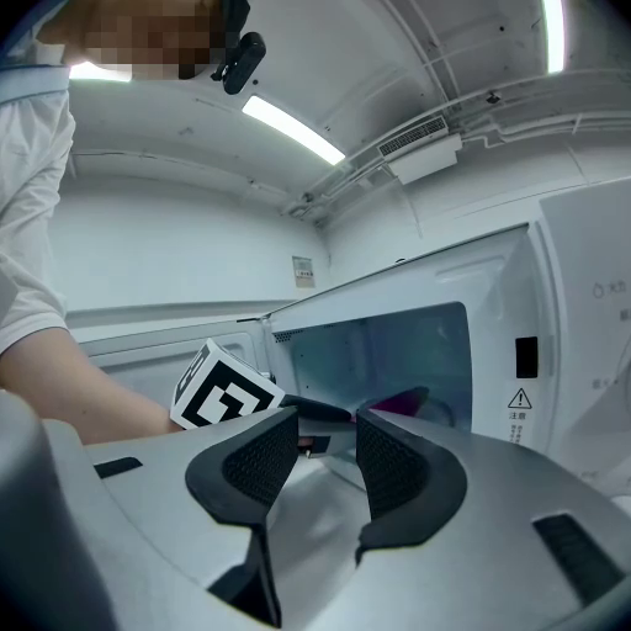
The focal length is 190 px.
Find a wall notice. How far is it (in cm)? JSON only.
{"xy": [302, 266], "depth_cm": 309.6}
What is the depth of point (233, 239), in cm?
226.7
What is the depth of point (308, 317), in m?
0.22
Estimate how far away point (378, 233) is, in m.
2.88
